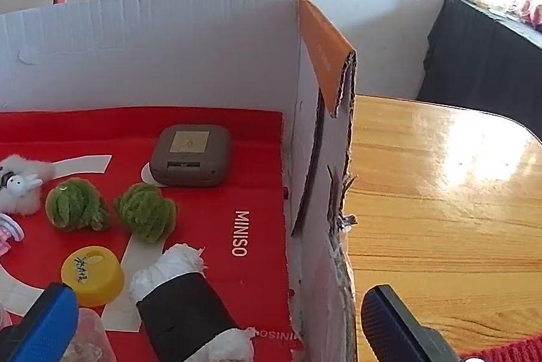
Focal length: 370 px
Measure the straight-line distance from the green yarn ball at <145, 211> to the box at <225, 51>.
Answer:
11.6 cm.
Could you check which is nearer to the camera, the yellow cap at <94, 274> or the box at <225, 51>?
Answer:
The yellow cap.
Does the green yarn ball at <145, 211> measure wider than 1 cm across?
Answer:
Yes.
